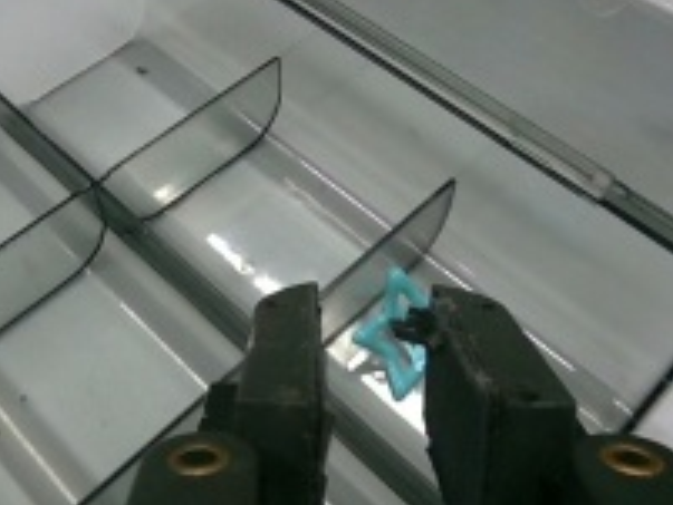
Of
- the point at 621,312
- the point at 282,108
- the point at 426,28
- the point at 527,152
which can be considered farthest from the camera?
the point at 426,28

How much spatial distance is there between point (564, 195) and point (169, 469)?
0.158 metres

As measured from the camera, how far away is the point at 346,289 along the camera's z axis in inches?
6.25

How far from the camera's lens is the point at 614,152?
0.210 meters

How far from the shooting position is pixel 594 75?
22.7 centimetres

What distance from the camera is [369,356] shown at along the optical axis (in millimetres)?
170

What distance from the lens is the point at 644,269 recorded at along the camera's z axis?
7.39 inches

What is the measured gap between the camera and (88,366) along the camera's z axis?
6.62 inches

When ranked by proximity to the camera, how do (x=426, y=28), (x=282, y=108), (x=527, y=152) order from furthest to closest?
(x=426, y=28), (x=282, y=108), (x=527, y=152)

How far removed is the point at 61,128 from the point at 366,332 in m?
0.111

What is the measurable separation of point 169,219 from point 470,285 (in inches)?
3.15

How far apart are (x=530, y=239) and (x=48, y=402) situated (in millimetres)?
126

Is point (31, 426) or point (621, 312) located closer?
point (31, 426)

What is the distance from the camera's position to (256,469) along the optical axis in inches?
2.69

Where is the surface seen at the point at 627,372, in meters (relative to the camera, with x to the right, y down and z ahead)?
(0.068, 0.028, 0.171)

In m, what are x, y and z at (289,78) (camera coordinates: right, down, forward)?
(-0.014, -0.052, 0.223)

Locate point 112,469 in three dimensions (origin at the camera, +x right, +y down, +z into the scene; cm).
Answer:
(-4.9, 4.7, 15.4)

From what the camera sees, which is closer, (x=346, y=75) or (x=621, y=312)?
(x=621, y=312)

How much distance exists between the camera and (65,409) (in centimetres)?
16.2

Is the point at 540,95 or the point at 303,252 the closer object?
the point at 303,252

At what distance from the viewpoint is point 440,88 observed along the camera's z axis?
161 millimetres

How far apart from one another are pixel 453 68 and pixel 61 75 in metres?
0.120

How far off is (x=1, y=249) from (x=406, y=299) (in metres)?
0.091
